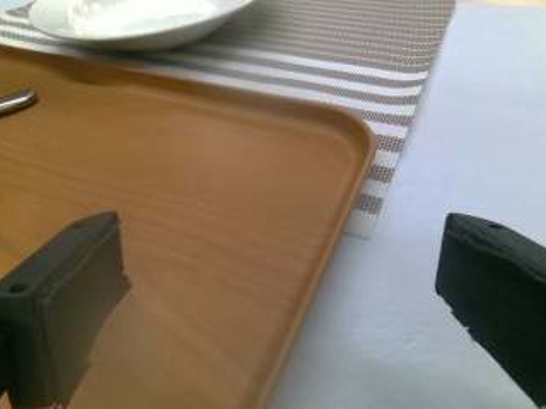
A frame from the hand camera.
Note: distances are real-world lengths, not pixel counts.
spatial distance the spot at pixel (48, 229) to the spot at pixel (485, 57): 29.9 cm
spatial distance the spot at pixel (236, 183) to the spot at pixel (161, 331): 8.0 cm
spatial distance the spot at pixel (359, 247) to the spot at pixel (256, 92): 11.6 cm
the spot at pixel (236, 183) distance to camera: 18.5 cm
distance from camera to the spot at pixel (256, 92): 22.5 cm
